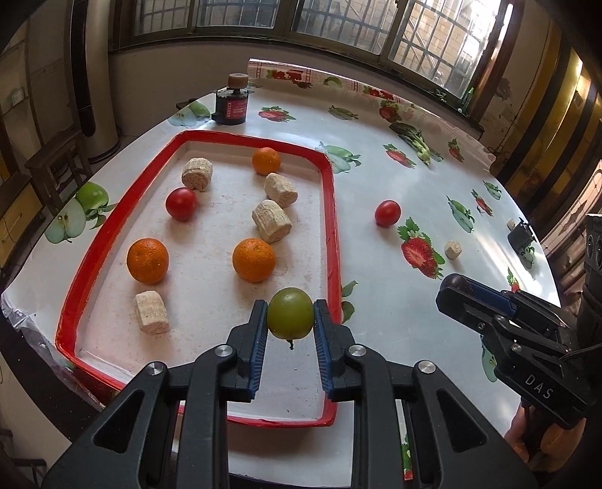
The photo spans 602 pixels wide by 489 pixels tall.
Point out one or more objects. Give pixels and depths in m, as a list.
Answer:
- green fruit (290, 313): 0.110 m
- red-rimmed tray (332, 210): 0.231 m

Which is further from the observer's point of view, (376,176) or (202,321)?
(376,176)

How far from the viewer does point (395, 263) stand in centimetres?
24.0

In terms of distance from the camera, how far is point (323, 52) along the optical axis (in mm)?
957

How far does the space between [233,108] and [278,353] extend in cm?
36.9

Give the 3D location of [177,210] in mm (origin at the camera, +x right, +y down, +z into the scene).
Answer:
(-104, -34, 197)

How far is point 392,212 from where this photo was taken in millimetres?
255

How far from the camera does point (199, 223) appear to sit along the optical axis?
0.215 m

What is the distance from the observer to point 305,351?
16.5cm

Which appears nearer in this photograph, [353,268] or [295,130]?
[353,268]

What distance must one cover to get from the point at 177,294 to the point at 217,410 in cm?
13.6

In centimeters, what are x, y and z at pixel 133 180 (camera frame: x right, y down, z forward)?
(-19.4, -8.2, 23.2)

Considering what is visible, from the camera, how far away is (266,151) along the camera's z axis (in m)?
0.260

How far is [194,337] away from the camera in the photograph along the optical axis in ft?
0.500

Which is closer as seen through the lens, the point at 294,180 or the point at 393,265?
the point at 393,265

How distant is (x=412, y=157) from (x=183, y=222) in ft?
1.565

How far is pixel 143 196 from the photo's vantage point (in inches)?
8.32

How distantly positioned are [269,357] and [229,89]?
16.13 inches
